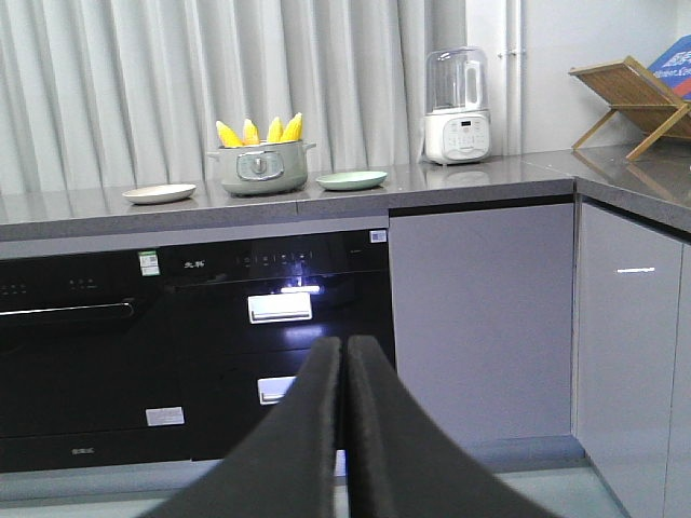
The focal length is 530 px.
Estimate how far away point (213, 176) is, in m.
1.977
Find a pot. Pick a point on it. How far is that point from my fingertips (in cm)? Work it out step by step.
Where the fingertips would meet: pixel (346, 375), depth ≈ 12.0 cm
Pot: pixel (265, 167), depth ≈ 140.4 cm
Ahead = object depth - fingertip depth = 140.4 - 12.0 = 128.4 cm
Right of the fingertips ≈ -21.3 cm
Down from the fingertips ≈ -22.5 cm
Straight-line distance = √(ahead² + right² + down²) = √(128.4² + (-21.3)² + (-22.5)²) = 132.1 cm
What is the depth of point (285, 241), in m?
1.376
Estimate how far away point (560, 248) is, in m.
1.378
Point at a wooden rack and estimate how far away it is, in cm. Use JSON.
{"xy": [632, 92], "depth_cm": 157.1}
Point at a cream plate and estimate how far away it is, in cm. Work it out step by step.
Position in the image: (353, 180)
Edge pixels: (318, 183), (384, 178)
Apparent size = √((384 - 318)² + (183 - 178)²) = 66 px
Real size ≈ 17.9 cm
Depth = focal length · real size / apparent size = 530 · 17.9 / 66 = 143.7 cm
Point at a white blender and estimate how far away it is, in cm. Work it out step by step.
Position in the image: (457, 119)
Edge pixels: (457, 49), (457, 162)
Apparent size = 162 - 49 = 113 px
Real size ≈ 36.2 cm
Depth = focal length · real size / apparent size = 530 · 36.2 / 113 = 169.8 cm
